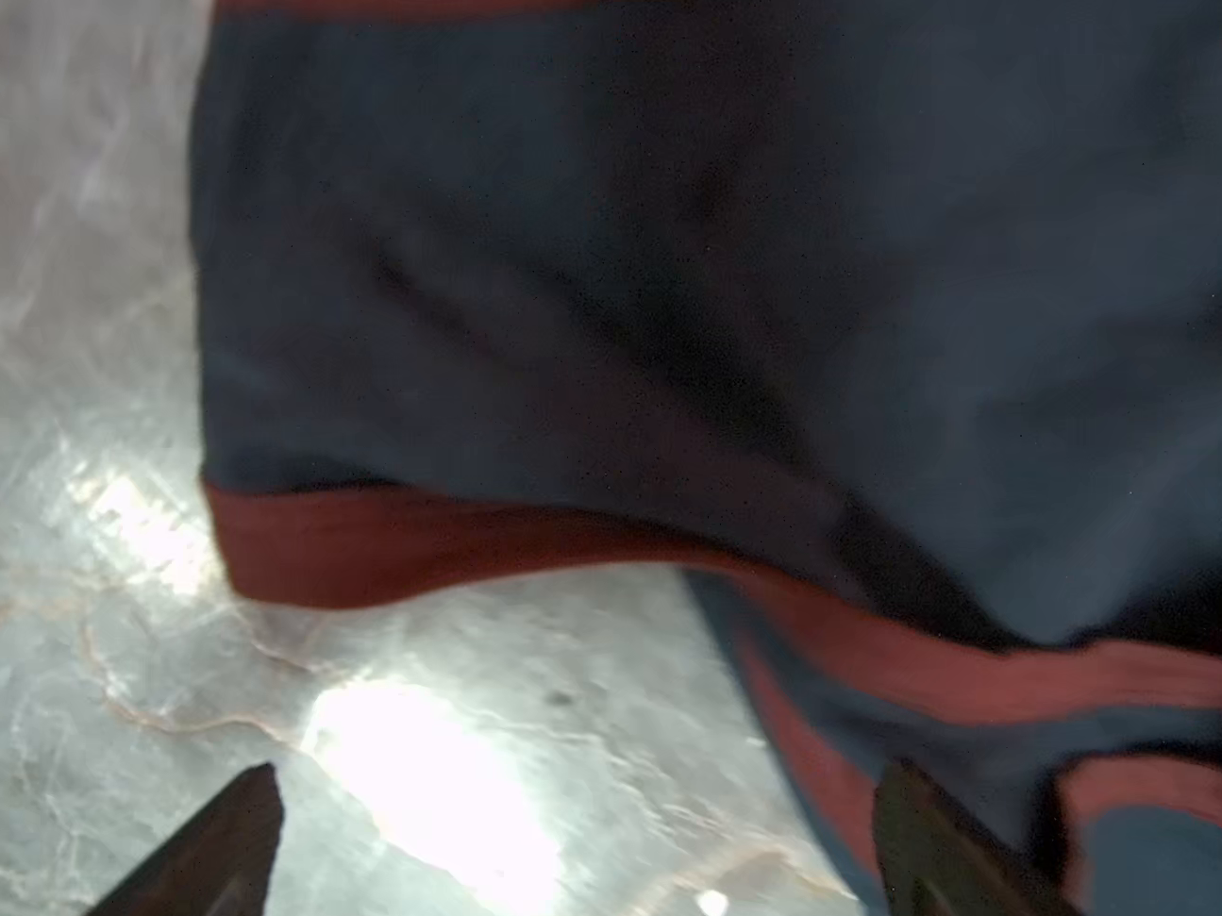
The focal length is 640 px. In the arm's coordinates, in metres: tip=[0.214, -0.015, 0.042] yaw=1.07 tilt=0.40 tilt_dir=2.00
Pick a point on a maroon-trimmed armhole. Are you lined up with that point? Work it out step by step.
Maroon-trimmed armhole: at (378, 543)
Where the gripper would land: (527, 670)
Offset right in the picture: about -0.028 m
Offset up in the picture: about 0.028 m
Picture right, in the arm's axes = (cos(yaw), sin(yaw)) = (cos(1.07), sin(1.07)) = (0.480, 0.877)
Picture up, in the arm's axes = (-sin(yaw), cos(yaw)) = (-0.877, 0.480)
Move = offset right * picture right + offset up * picture up = -0.028 * (0.480, 0.877) + 0.028 * (-0.877, 0.480) = (-0.038, -0.011) m
Target = tip + move = (0.214, -0.015) + (-0.038, -0.011) = (0.176, -0.026) m
Length of the move = sqrt((-0.038)^2 + (-0.011)^2) = 0.040 m
Lined up (within 0.02 m)? 0.040 >= 0.02, so no
